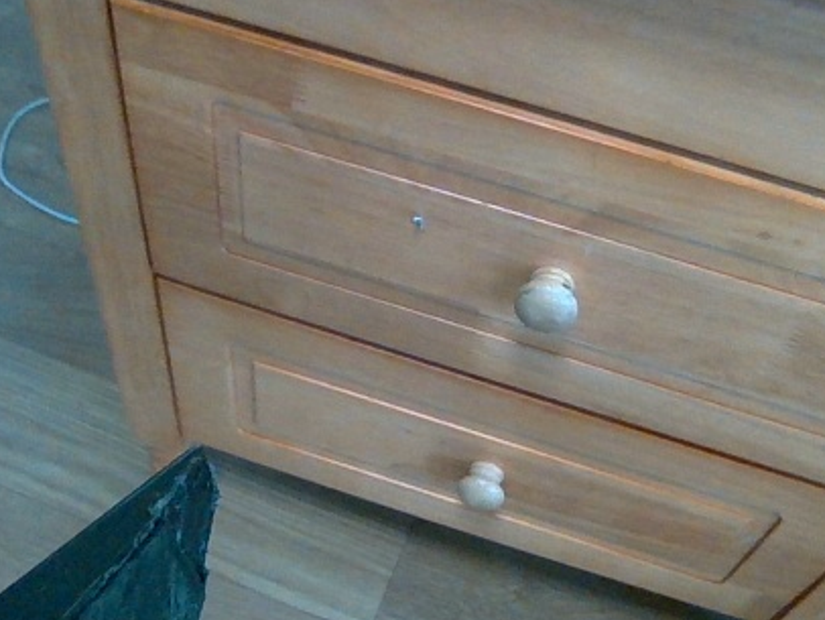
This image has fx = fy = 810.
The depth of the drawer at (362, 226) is 13.3 inches.
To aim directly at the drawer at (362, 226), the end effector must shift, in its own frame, down.
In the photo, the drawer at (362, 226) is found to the left of the gripper.
